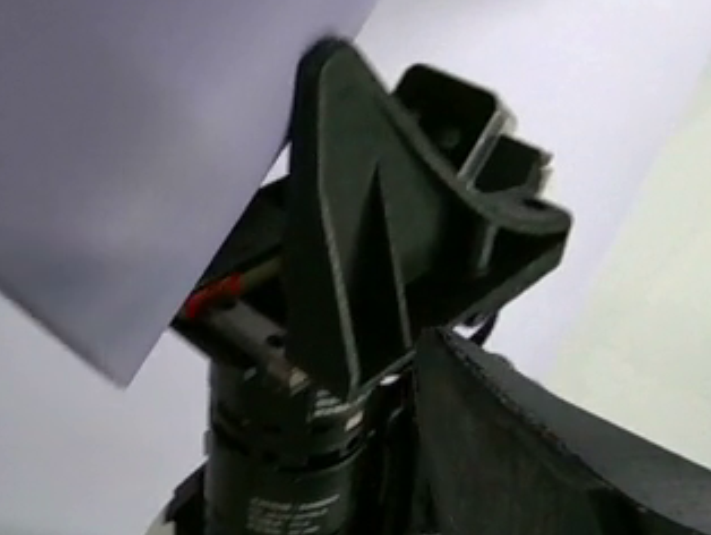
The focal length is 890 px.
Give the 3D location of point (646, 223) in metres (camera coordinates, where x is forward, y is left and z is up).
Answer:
(0.898, -0.276, 0.043)

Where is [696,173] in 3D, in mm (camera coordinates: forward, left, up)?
(890, -320, 90)

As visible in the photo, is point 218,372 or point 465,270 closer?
point 465,270

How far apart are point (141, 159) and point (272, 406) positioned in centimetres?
14.2

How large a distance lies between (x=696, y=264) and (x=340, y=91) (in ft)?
2.765

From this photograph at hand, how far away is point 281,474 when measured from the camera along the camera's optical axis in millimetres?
287

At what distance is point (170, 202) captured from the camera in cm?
14.8

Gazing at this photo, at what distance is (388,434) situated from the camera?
315 mm

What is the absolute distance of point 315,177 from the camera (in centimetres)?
18.1

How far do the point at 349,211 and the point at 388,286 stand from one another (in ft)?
0.077

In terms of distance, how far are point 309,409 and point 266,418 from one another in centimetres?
1.4

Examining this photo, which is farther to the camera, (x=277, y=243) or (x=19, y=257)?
(x=277, y=243)

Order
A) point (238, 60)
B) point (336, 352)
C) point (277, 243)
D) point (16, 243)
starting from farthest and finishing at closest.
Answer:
point (277, 243) > point (336, 352) > point (238, 60) > point (16, 243)

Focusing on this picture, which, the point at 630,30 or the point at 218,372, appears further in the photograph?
the point at 630,30

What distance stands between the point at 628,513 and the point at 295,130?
0.380ft

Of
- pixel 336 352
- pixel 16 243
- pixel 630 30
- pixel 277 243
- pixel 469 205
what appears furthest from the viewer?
pixel 630 30

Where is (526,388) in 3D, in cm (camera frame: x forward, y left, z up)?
(11.5, -2.1, -1.5)

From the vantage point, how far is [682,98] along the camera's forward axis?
0.814 m

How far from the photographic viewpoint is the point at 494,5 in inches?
27.89

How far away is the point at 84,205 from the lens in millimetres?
136

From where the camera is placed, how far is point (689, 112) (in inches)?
33.50

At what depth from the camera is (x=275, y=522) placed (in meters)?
0.300
